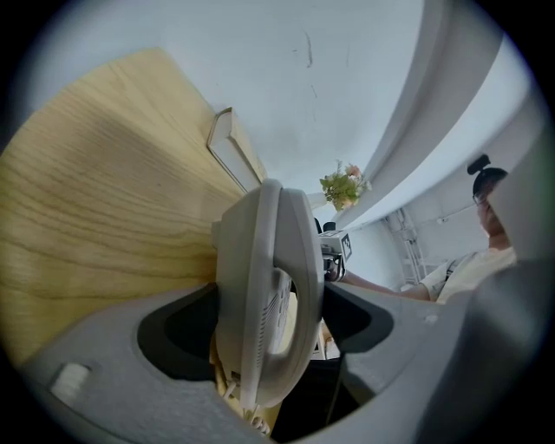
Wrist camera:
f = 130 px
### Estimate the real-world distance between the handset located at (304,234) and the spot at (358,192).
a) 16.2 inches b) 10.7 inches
a)

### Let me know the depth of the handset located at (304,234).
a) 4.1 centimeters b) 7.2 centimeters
b)

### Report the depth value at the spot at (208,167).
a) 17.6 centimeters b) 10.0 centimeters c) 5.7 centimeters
a)

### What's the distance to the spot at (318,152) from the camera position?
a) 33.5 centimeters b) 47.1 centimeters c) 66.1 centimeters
b)

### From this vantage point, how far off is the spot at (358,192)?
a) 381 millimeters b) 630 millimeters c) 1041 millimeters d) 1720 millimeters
a)

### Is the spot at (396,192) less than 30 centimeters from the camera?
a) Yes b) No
b)

